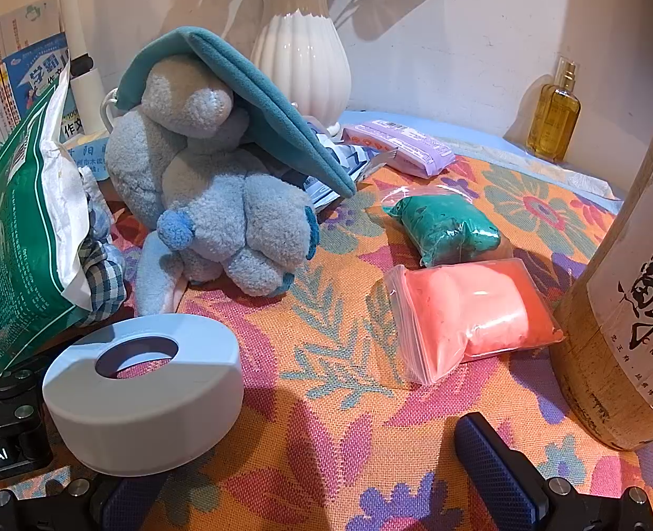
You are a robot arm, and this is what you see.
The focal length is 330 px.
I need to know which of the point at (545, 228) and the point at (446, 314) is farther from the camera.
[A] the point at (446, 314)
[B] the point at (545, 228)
B
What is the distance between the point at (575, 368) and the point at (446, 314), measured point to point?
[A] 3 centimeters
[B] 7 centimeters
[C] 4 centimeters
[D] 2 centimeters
B
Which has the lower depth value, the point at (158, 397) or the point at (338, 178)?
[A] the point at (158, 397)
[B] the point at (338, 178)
A
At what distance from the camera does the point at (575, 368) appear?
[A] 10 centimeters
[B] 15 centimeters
A
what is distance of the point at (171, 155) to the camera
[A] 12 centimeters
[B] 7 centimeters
A
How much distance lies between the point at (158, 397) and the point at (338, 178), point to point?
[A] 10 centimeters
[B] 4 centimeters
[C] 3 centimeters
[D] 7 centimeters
A
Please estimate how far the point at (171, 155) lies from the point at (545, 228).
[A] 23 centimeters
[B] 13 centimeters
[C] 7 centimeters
A
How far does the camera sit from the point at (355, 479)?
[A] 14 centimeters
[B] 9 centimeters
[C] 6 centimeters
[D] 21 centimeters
B
